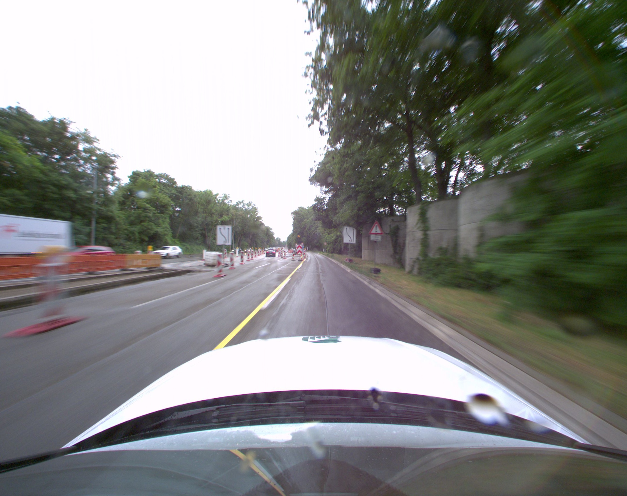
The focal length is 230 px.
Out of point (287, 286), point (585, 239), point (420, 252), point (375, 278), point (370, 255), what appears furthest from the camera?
point (370, 255)

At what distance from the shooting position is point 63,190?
2262 centimetres

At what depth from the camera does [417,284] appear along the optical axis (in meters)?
8.58

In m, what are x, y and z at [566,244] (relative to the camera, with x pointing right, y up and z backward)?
(4.26, 0.03, -4.02)

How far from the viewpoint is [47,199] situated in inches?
876

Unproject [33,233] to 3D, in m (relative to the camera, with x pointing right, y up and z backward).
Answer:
(-20.43, 0.92, -16.85)

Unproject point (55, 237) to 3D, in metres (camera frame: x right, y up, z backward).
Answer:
(-20.39, 0.68, -18.21)

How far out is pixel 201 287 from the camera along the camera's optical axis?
946 cm

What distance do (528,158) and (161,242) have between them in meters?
44.3

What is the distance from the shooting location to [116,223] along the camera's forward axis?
2886 centimetres

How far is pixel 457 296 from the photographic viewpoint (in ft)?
20.8

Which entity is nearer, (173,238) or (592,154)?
(592,154)

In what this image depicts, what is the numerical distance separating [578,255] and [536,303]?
1.10m

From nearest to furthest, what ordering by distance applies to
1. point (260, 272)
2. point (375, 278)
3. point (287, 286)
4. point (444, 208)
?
point (287, 286) → point (375, 278) → point (444, 208) → point (260, 272)

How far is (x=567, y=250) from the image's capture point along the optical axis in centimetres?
413

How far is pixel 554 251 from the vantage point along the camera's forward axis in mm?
4074

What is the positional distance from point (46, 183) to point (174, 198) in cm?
2398

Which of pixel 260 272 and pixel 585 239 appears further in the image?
pixel 260 272

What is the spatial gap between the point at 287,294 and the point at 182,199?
151 ft

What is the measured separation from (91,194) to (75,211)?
4521 millimetres

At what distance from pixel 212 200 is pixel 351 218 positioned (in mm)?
40858

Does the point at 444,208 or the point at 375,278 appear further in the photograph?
the point at 444,208

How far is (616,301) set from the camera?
3.55 metres
